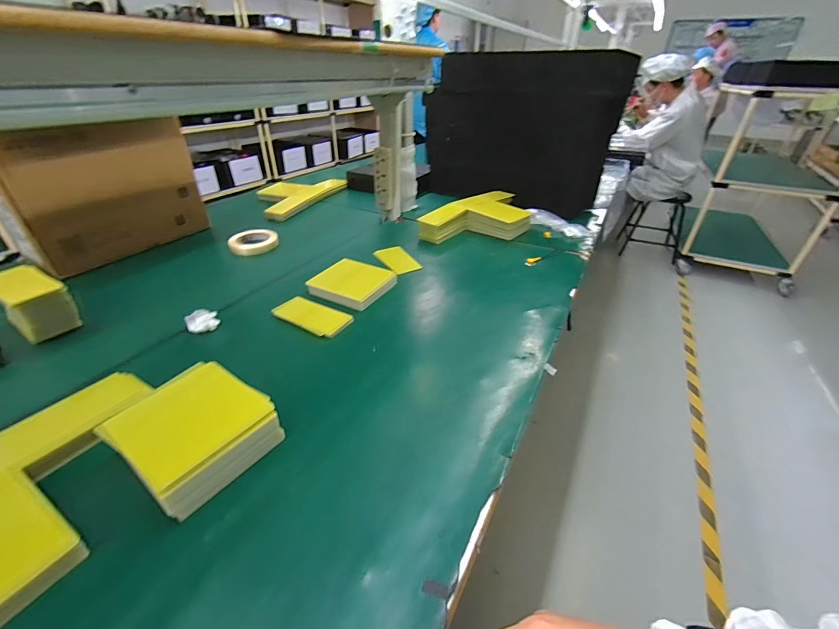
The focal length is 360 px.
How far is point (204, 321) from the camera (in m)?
0.677
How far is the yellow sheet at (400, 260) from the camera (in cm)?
93.5
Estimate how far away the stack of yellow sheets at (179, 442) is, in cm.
45.9
